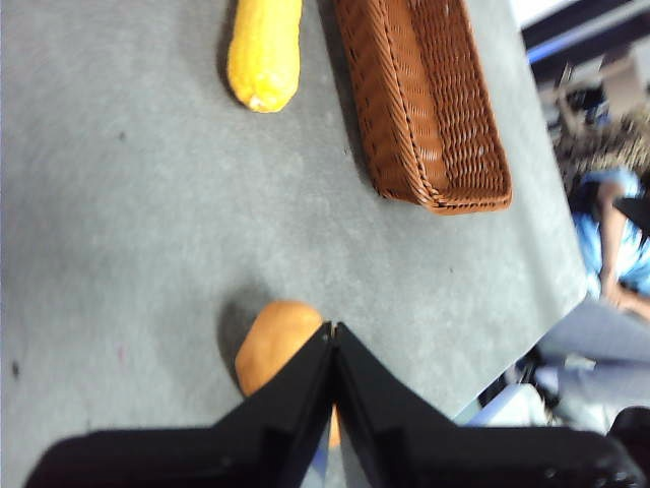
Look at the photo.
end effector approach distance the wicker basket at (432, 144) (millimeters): 375
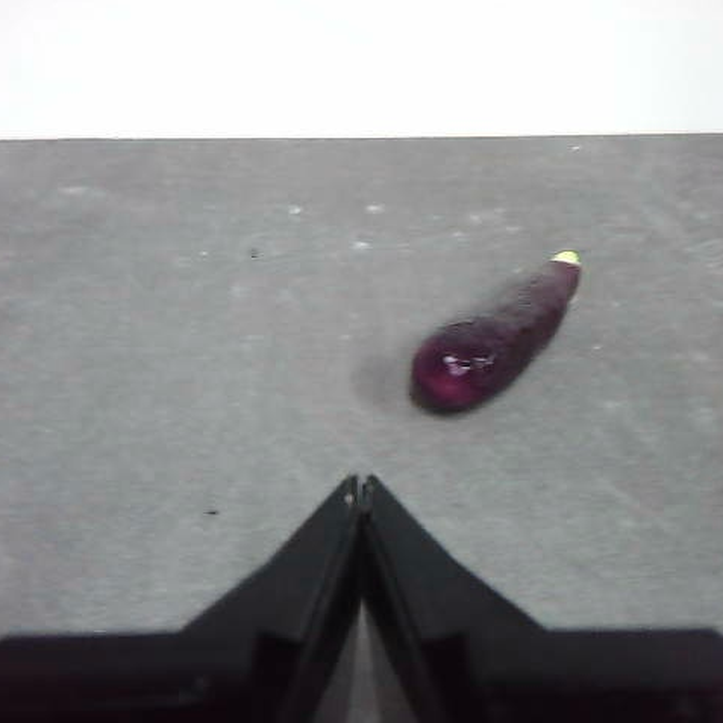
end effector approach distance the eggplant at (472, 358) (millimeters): 179
